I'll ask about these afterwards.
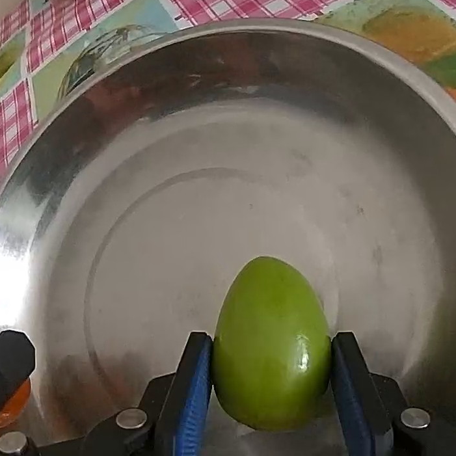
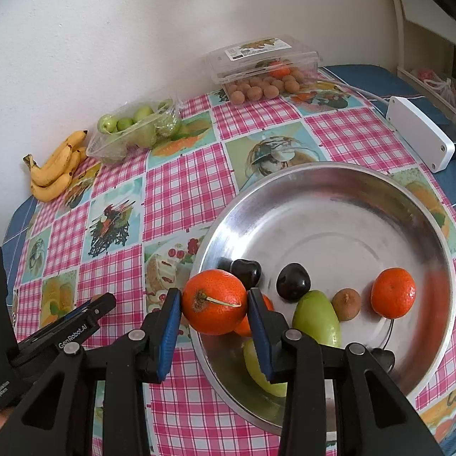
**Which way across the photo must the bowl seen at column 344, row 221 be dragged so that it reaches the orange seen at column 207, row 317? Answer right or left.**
Left.

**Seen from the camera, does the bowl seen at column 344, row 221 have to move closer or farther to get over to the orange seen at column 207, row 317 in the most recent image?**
Closer.

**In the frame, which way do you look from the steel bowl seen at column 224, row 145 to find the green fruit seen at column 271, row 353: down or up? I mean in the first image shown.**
Down.

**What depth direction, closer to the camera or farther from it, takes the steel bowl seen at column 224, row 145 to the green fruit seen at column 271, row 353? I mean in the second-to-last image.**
Closer.

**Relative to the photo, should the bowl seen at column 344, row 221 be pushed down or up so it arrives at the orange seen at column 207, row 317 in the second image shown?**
Down.

